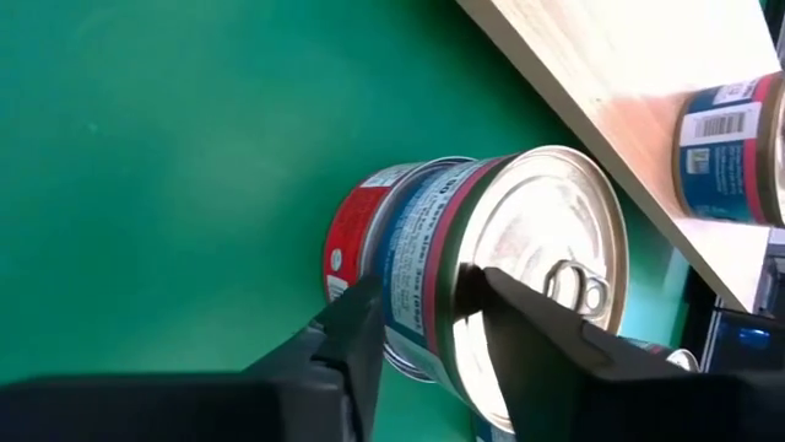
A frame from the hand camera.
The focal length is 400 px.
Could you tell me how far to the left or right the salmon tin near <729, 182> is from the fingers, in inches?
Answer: About 6.7in to the right.
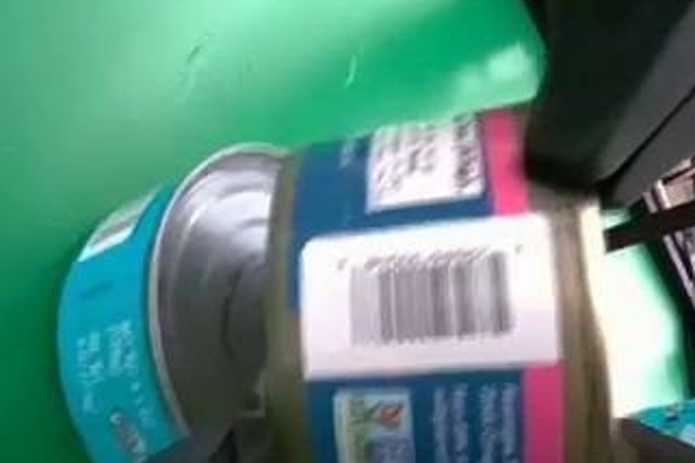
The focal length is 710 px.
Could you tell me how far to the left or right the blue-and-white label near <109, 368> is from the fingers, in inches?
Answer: About 2.0in to the left.
